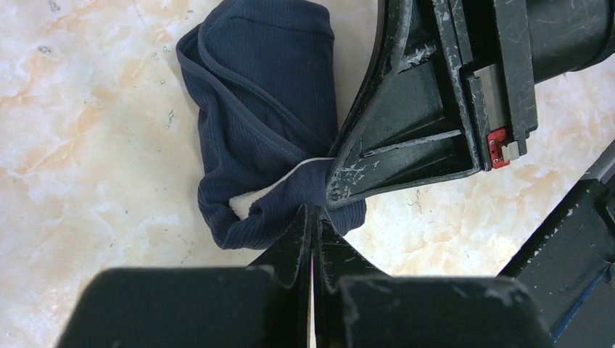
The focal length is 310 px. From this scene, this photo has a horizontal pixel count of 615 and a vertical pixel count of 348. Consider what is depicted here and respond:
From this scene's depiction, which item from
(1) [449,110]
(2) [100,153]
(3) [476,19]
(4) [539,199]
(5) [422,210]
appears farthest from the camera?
(4) [539,199]

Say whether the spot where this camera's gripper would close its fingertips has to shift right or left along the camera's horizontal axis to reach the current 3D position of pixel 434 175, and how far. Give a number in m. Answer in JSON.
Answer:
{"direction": "right", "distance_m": 0.061}

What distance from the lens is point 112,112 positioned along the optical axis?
16.9 centimetres

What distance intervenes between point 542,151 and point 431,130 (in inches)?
7.39

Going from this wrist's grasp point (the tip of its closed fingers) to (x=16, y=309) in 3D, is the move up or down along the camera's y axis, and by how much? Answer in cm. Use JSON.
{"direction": "down", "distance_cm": 4.6}

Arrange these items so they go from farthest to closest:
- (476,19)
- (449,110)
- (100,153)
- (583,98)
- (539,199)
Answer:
(583,98), (539,199), (100,153), (449,110), (476,19)

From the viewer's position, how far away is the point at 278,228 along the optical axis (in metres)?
0.158

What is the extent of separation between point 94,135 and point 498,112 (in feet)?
0.647

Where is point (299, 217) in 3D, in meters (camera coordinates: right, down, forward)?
(-0.005, 0.017, 0.125)

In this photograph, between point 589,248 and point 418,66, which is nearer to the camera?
point 418,66

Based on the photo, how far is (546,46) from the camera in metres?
0.122

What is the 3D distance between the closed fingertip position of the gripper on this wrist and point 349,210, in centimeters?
4.2

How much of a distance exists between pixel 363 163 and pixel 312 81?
7.4cm

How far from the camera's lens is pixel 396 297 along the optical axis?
32 millimetres

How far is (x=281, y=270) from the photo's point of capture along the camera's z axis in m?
0.076

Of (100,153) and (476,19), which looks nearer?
(476,19)

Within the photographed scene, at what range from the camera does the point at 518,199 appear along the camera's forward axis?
257 millimetres

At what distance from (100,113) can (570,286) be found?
1.218 ft

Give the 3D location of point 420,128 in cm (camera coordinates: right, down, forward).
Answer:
(5.2, -2.2, 15.1)

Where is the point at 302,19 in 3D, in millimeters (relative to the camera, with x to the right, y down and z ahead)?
(-6, -100, 202)

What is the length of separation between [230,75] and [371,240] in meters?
0.138

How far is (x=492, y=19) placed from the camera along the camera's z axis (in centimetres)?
11.1

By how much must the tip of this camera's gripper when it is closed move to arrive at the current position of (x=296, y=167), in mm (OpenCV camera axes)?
(-9, -23, 22)

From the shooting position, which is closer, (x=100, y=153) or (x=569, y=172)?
(x=100, y=153)

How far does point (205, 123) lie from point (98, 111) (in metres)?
0.056

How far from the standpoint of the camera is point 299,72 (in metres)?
0.201

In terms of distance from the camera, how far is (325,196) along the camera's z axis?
0.170m
